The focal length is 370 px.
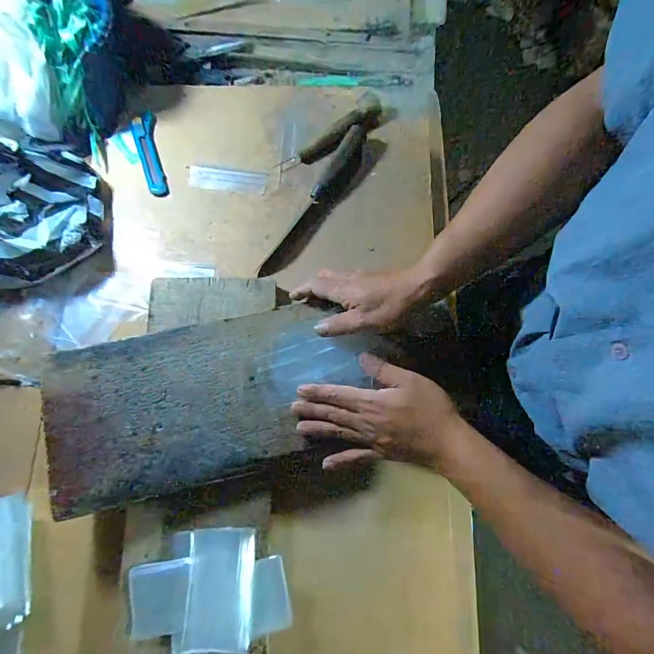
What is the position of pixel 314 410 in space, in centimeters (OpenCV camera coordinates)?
(-1.4, 9.1, 40.7)

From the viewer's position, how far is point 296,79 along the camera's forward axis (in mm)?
622

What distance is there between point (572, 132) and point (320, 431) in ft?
1.207

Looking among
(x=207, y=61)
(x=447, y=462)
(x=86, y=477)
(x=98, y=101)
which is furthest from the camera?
(x=207, y=61)

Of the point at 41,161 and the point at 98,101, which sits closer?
the point at 41,161

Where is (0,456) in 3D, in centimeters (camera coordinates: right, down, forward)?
(-39.7, 15.7, 44.9)

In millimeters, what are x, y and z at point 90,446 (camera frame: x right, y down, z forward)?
(-255, 128, 398)

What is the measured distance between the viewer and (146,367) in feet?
1.380

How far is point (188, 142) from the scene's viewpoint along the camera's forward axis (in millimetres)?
551

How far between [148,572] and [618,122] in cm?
60.7

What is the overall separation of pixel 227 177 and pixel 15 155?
9.92 inches

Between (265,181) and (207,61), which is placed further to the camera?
(207,61)

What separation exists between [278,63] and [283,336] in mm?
469

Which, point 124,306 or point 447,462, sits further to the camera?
point 124,306

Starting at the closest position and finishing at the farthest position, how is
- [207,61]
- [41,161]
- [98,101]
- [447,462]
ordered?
[447,462], [41,161], [98,101], [207,61]

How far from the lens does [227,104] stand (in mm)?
560

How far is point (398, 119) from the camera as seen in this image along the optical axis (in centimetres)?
55.8

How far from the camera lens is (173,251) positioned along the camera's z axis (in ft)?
1.692

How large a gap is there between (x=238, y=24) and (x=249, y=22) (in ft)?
0.054

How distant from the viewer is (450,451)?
1.112 ft

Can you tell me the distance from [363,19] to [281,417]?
1.987ft

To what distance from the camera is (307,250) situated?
0.506m

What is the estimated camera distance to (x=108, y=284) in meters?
0.510
